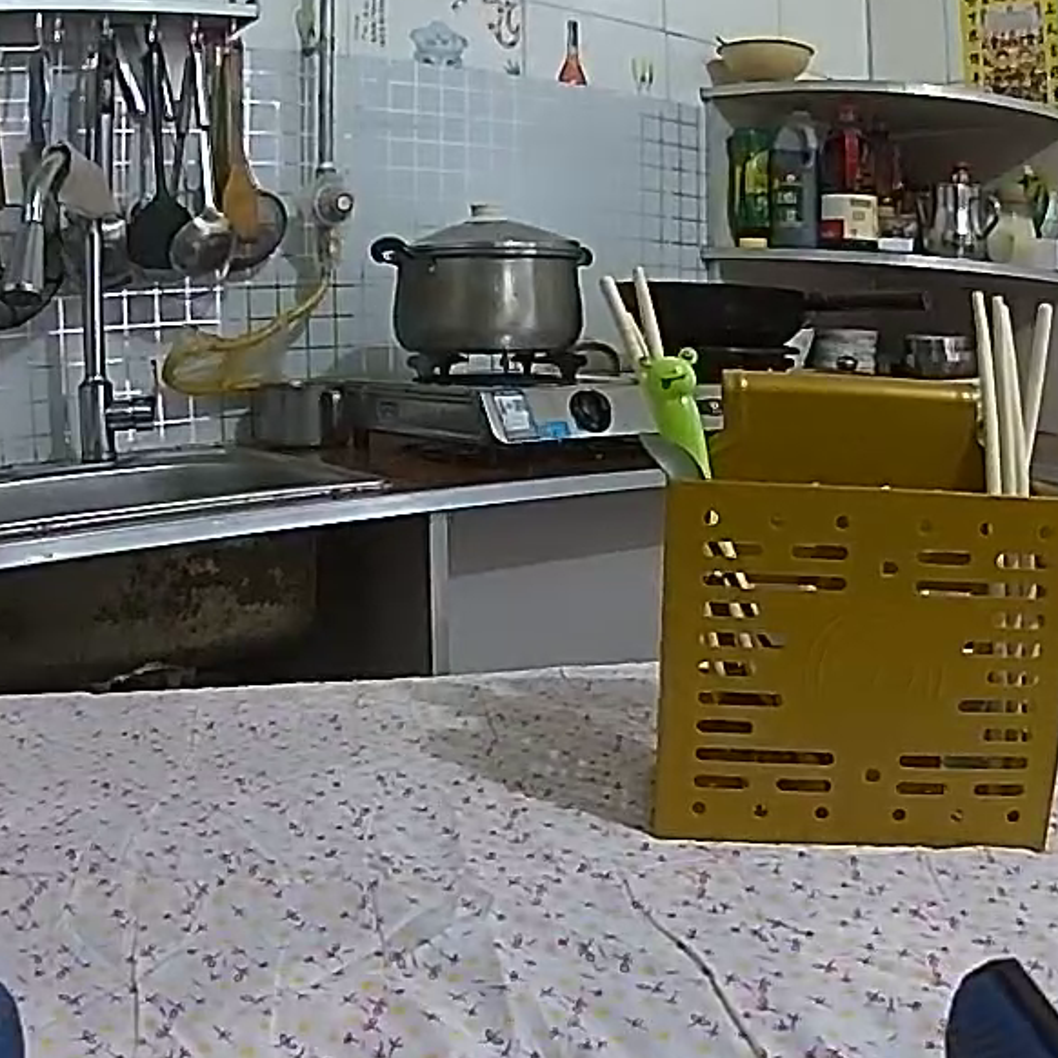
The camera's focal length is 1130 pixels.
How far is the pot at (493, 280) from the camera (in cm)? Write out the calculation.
Actual size ≈ 23.2 cm
Edge pixels: (396, 285), (578, 276)
Size in the image = √((578 − 396)² + (285 − 276)²) = 182 px
Depth = focal length × actual size / size in the image = 1130 × 23.2 / 182 = 144.0 cm
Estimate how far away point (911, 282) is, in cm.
206.6
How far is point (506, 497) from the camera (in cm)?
116.1
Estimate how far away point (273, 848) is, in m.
0.391
